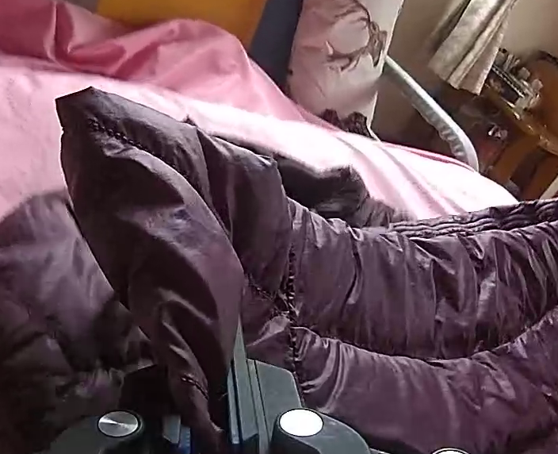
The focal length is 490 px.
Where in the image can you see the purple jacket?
(407, 306)

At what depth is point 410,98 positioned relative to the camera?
126.1 centimetres

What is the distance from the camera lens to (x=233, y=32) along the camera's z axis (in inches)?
42.99

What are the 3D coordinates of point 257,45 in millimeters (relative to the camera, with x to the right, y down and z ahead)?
(-45, -441, 1139)

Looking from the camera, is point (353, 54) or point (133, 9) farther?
point (353, 54)

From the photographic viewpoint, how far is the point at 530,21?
198.1cm

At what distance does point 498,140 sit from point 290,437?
7.048 ft

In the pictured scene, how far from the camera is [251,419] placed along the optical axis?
0.286 feet

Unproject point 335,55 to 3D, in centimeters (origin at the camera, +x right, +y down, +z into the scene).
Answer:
(14.5, -41.1, 113.1)

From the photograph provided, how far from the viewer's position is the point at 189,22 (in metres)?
0.962

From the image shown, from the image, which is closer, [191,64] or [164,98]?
[164,98]

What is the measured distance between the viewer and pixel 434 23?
5.839 ft

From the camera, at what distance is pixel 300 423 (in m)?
0.082

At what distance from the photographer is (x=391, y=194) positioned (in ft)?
1.965

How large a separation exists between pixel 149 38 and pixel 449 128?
747 millimetres

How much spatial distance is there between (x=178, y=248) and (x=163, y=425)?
3.7cm

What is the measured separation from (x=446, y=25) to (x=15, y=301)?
194.9 centimetres

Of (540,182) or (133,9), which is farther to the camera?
(540,182)
